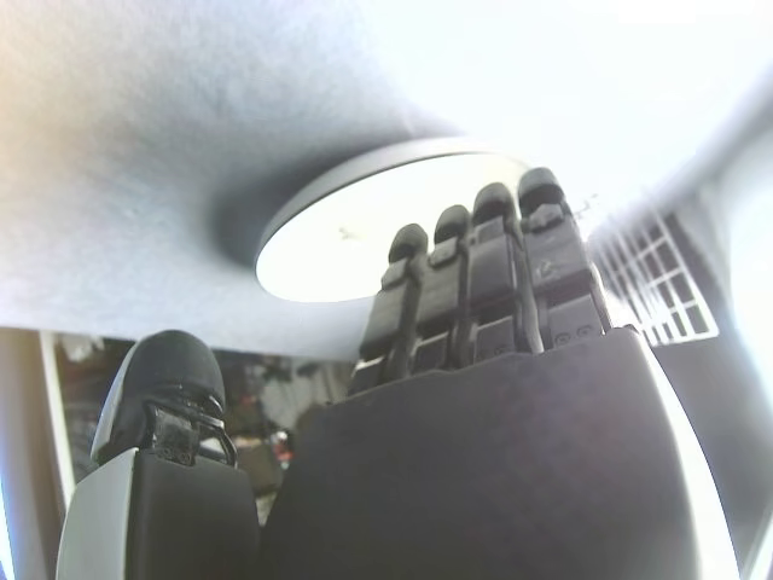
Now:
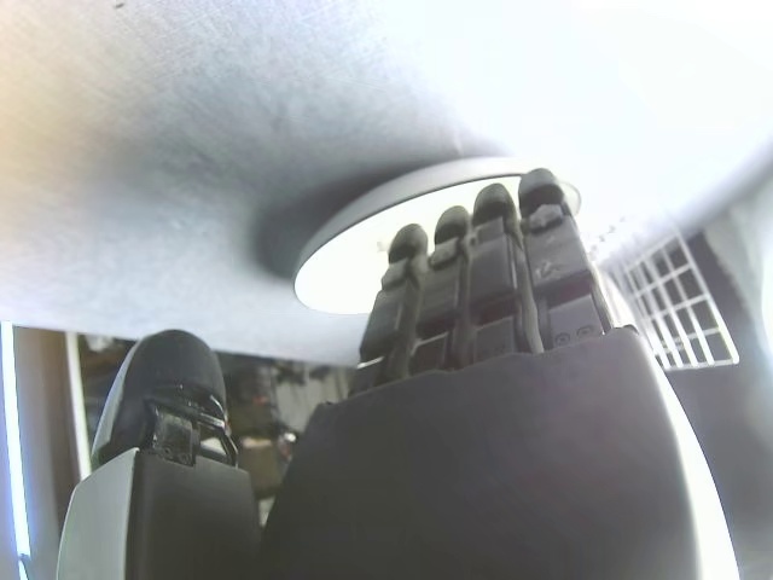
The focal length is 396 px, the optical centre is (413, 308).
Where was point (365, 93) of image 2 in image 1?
[304, 73]
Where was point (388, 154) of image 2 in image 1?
[338, 136]
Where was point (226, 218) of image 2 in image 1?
[180, 206]
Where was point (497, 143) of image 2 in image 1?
[450, 123]
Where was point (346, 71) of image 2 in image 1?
[280, 51]
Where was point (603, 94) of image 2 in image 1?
[549, 72]
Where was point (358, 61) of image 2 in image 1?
[291, 40]
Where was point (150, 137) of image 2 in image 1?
[89, 123]
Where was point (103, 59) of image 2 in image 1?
[30, 45]
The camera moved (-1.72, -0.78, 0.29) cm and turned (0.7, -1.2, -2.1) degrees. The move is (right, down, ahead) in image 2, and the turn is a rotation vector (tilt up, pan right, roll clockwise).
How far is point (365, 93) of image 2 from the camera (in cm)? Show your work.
Match in image 1: (304, 73)
Lens distortion: small
Corrected for the turn = (304, 73) rotated by (-0.7, 1.2, 2.1) degrees = (322, 77)
Parallax in x = 322 − 365 = -43 px
Pixels from centre = 322 − 413 = -91 px
Depth = (focal length × move right − pixels from centre × move ahead) ÷ parallax = (396 × (-1.72) − (-91) × 0.29) ÷ (-43) = (-681.12 − (-26.39)) ÷ (-43) = -654.73 ÷ (-43) = 15.2 cm
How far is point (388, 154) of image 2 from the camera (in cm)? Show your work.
Match in image 1: (338, 136)
Lens distortion: small
Corrected for the turn = (338, 136) rotated by (-0.7, 1.2, 2.1) degrees = (353, 140)
Parallax in x = 353 − 388 = -35 px
Pixels from centre = 353 − 413 = -60 px
Depth = (focal length × move right − pixels from centre × move ahead) ÷ parallax = (396 × (-1.72) − (-60) × 0.29) ÷ (-35) = (-681.12 − (-17.4)) ÷ (-35) = -663.72 ÷ (-35) = 19.0 cm
